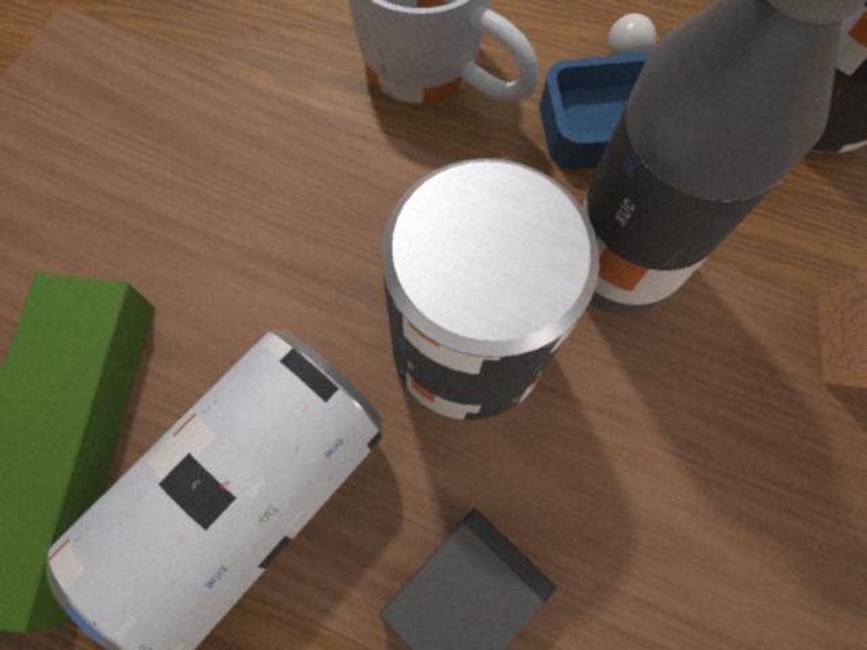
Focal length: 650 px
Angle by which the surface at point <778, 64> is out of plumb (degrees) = 25
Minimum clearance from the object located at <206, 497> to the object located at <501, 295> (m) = 0.021
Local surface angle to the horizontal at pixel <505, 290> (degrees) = 0
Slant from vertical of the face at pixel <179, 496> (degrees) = 87
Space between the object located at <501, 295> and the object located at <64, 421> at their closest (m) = 0.119
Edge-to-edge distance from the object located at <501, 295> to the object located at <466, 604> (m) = 0.040
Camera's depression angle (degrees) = 70
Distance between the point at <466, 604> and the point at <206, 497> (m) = 0.111
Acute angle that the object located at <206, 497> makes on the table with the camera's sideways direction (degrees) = 49
